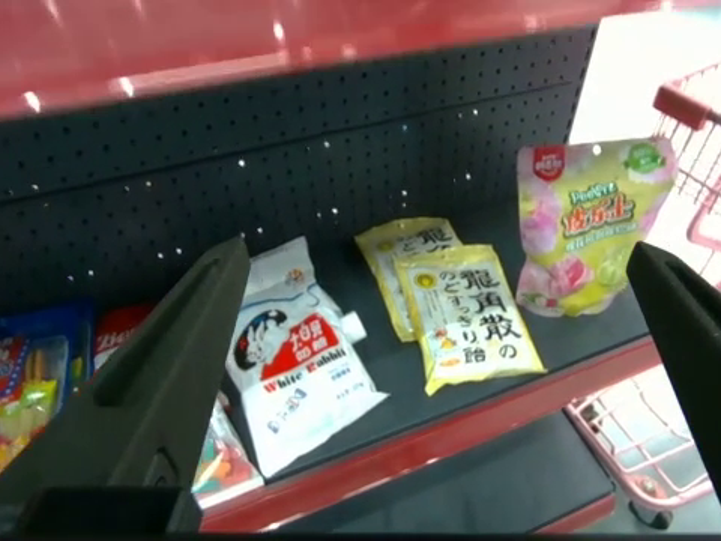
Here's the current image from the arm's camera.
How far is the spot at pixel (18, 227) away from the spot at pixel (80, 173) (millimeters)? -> about 87 mm
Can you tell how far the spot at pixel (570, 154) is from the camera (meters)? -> about 0.488 m
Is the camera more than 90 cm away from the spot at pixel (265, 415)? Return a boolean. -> false
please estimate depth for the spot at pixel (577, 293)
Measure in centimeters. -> about 54.4 cm
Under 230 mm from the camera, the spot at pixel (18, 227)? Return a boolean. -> false
